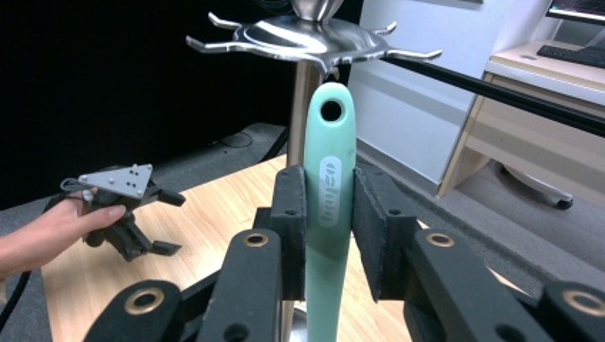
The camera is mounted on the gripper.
Q1. Could you estimate how far point (440,100) is from the camera? Give it in meters. Roughly is fine.
A1. about 1.5 meters

Q2. Could you estimate how far the handle at (328,134) is from the camera? Give it in meters. Roughly is fine.
A2. about 0.1 meters

Q3. Could you estimate how far point (166,54) is from the camera? Give it in meters. Roughly is fine.
A3. about 1.4 meters

Q4. Could you estimate how far point (455,157) is from the camera? Give it in meters. Roughly is fine.
A4. about 1.5 meters

Q5. Could you estimate how far point (219,33) is from the camera? Give it in meters. Roughly is fine.
A5. about 1.5 meters

Q6. Could you estimate how far point (117,148) is from the camera? Give it in meters. Roughly is fine.
A6. about 1.5 meters

